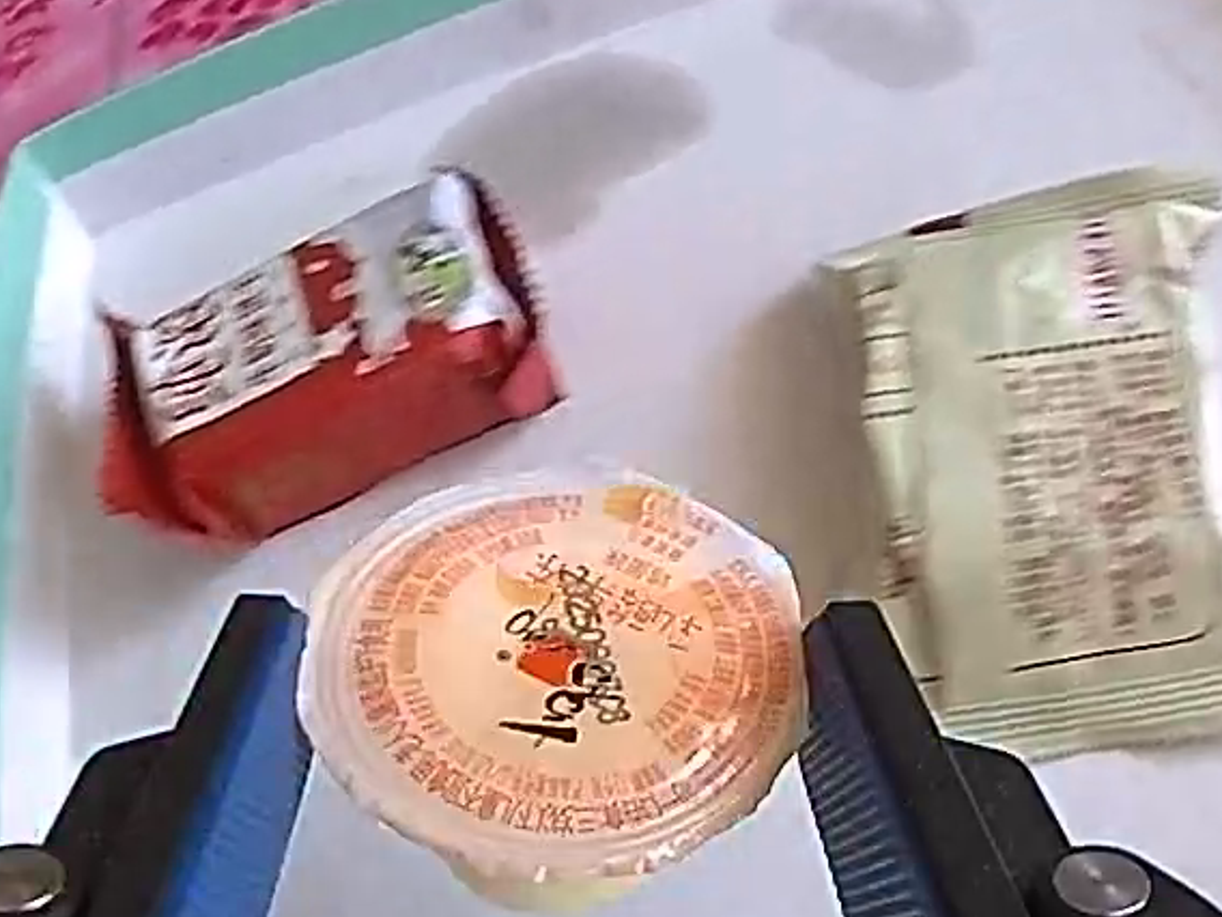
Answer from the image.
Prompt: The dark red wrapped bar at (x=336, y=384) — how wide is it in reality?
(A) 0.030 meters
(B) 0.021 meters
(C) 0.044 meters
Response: (C)

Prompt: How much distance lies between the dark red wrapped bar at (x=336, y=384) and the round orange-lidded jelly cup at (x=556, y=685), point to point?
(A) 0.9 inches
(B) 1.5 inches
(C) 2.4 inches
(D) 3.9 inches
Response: (D)

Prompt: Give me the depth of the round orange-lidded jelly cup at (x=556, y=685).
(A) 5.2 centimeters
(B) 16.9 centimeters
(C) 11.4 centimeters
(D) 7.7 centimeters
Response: (C)

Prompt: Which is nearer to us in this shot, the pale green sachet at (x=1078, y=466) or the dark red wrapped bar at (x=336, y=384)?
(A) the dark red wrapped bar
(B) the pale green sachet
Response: (B)

